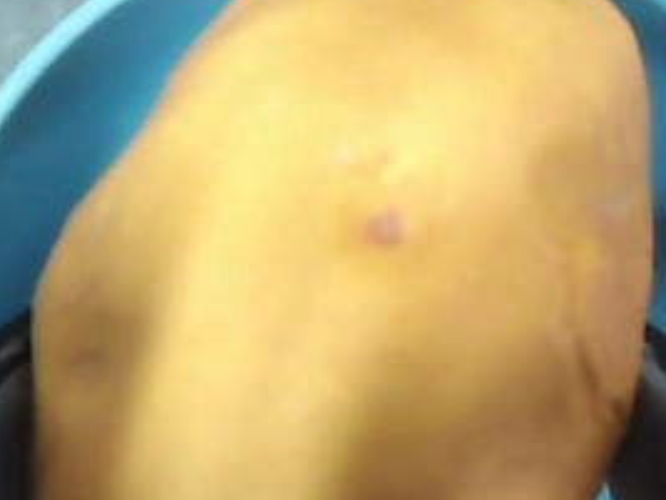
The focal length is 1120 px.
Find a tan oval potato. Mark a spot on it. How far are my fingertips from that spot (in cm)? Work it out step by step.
Where the fingertips would meet: pixel (327, 337), depth ≈ 13.4 cm
Tan oval potato: pixel (339, 317), depth ≈ 8.9 cm
Ahead = object depth - fingertip depth = 8.9 - 13.4 = -4.5 cm
Right of the fingertips ≈ 0.1 cm
Down from the fingertips ≈ -1.0 cm
Total distance = sqrt(ahead^2 + right^2 + down^2) = sqrt((-4.5)^2 + 0.1^2 + (-1.0)^2) = 4.6 cm
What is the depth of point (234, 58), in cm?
10.6
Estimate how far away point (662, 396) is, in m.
0.11
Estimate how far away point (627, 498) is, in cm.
11.8
